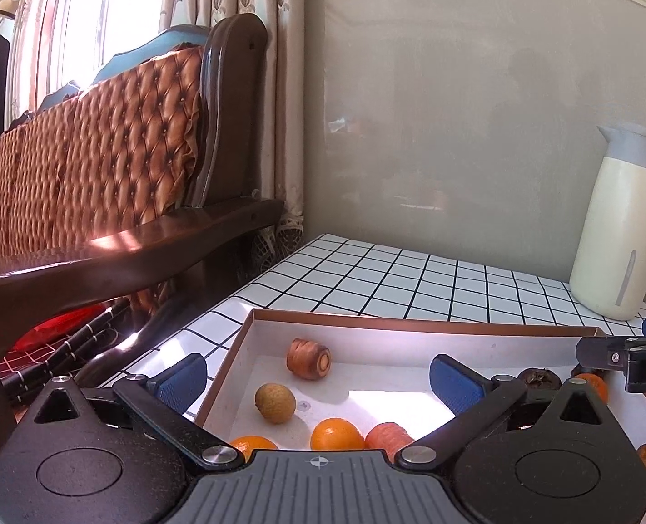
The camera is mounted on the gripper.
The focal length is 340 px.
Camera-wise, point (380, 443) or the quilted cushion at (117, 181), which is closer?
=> point (380, 443)
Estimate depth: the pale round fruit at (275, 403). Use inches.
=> 8.1in
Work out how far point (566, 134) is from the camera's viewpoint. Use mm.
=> 412mm
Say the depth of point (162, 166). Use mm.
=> 476mm
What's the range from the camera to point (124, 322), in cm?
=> 48.3cm
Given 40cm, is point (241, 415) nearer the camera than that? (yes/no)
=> yes
